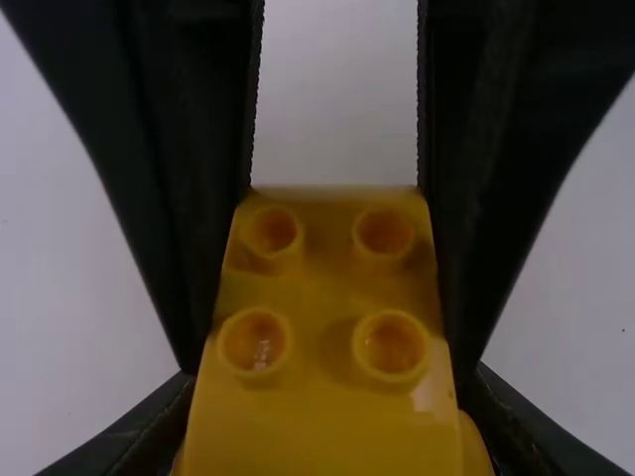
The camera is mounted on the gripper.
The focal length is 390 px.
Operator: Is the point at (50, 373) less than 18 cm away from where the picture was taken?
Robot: yes
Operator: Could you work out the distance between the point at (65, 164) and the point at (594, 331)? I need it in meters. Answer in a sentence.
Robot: The straight-line distance between the point at (65, 164) and the point at (594, 331) is 0.200 m.
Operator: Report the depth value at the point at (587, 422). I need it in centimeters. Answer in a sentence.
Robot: Measured from the camera, the point at (587, 422) is 9.5 cm away.
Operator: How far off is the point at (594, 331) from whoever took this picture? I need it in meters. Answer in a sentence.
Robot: The distance between the lens and the point at (594, 331) is 0.108 m.
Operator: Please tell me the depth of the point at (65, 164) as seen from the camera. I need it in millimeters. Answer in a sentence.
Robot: Seen from the camera, the point at (65, 164) lies at a depth of 160 mm.
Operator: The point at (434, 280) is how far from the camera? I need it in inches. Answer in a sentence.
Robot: The distance between the lens and the point at (434, 280) is 2.5 in.
